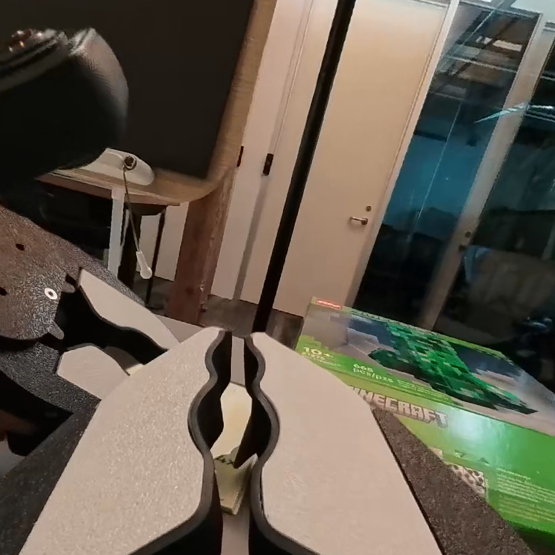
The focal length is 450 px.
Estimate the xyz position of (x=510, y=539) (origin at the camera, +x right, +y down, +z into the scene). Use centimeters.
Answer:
(3.6, 4.1, 6.5)

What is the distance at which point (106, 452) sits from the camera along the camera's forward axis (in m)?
0.08

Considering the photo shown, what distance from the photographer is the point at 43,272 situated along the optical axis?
18.1cm

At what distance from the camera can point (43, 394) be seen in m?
0.15

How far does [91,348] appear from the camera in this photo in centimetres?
17.9

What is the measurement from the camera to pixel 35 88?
0.403 ft

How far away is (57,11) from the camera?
41.1 cm

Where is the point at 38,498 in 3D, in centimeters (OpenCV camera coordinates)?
(-4.0, 3.7, 6.5)

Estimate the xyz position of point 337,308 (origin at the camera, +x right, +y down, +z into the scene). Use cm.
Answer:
(6.2, 4.2, 50.5)

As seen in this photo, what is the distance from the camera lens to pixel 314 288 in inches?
156.20

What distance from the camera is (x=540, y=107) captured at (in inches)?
171.58

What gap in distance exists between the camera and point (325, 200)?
386.6 cm
